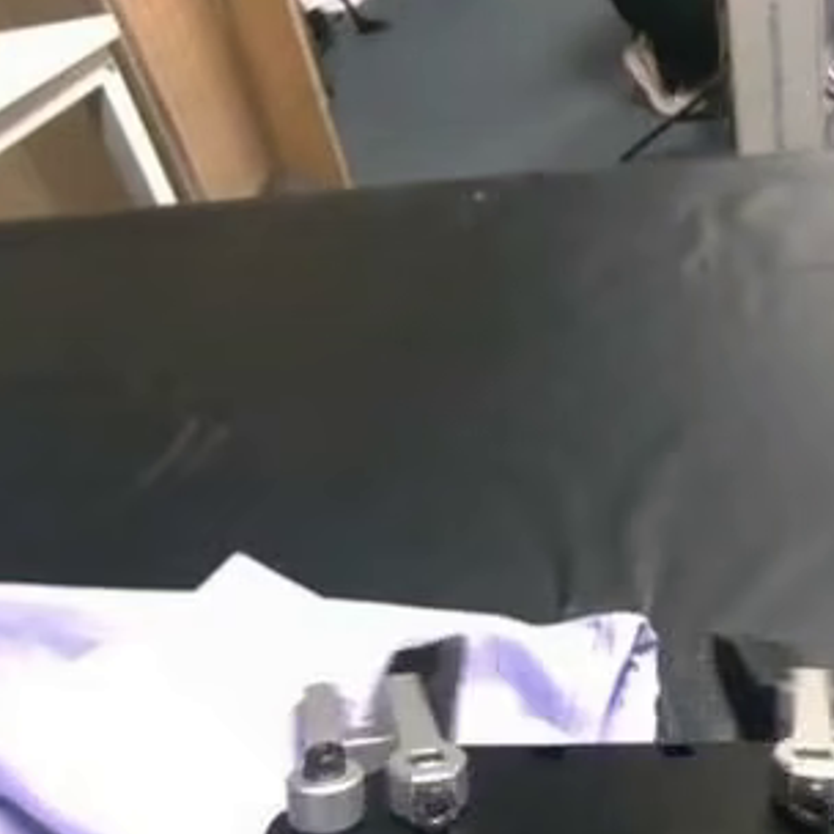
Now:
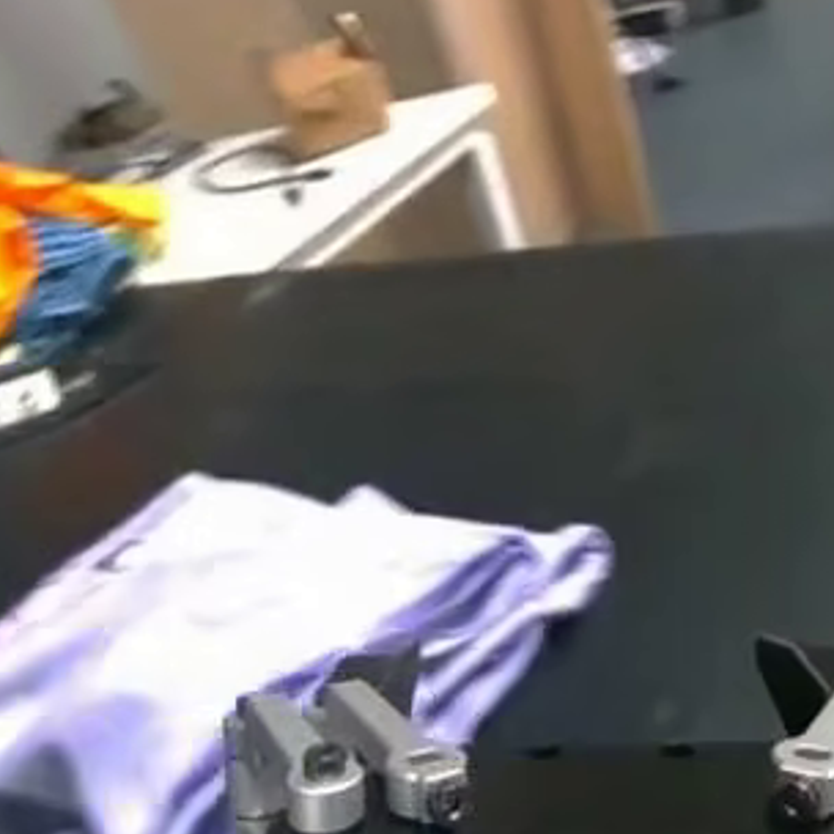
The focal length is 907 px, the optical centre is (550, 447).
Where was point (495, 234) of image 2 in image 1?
[142, 188]
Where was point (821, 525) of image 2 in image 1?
[334, 530]
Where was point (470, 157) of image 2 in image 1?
[98, 99]
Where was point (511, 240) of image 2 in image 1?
[162, 194]
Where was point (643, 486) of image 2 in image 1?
[157, 496]
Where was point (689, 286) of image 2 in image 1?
[264, 254]
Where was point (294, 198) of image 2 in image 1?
out of view
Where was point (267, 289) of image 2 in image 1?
out of view
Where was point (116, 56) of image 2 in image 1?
out of view
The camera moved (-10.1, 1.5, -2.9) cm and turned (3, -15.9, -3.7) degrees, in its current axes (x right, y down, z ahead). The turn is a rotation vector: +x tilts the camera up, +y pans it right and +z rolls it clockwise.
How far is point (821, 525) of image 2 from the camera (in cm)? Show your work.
Match in image 1: (334, 530)
Lens distortion: small
With the camera's turn undone = (334, 530) rotated by (-3, 15.9, 3.7) degrees = (583, 570)
Parallax in x = 583 - 821 = -238 px
Pixels from centre = 583 - 550 = 33 px
Depth = (focal length · move right - pixels from centre · move ahead) / parallax = (907 · (-10.1) - 33 · (-2.9)) / (-238) = (-9160.7 - (-95.7)) / (-238) = -9065 / (-238) = 38.1 cm
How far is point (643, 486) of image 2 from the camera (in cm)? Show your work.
Match in image 1: (157, 496)
Lens distortion: small
With the camera's turn undone = (157, 496) rotated by (-3, 15.9, 3.7) degrees = (426, 523)
Parallax in x = 426 - 643 = -217 px
Pixels from centre = 426 - 550 = -124 px
Depth = (focal length · move right - pixels from centre · move ahead) / parallax = (907 · (-10.1) - (-124) · (-2.9)) / (-217) = (-9160.7 - 359.6) / (-217) = -9520.3 / (-217) = 43.9 cm
